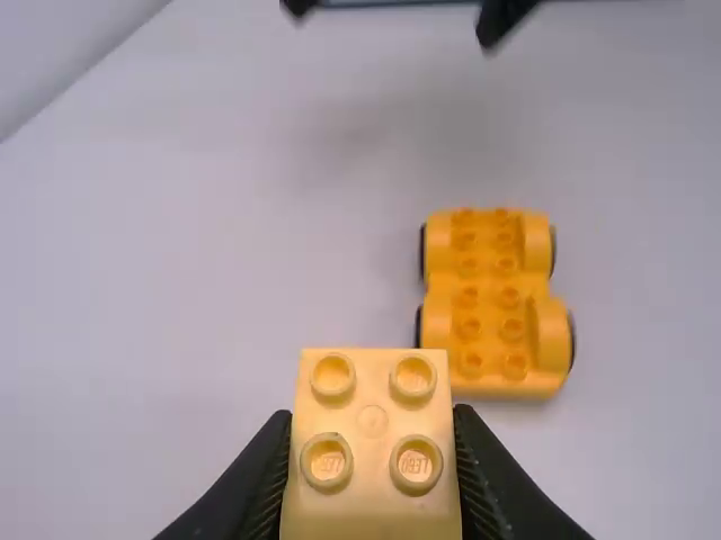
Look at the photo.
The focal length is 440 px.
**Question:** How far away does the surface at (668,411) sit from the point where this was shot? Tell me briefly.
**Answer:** I'd say 172 millimeters.

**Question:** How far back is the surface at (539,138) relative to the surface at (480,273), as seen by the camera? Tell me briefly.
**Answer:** That's about 89 millimeters.

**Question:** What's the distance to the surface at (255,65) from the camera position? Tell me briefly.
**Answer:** That's 394 millimeters.

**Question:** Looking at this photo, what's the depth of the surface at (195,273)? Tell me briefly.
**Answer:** 246 millimeters, roughly.

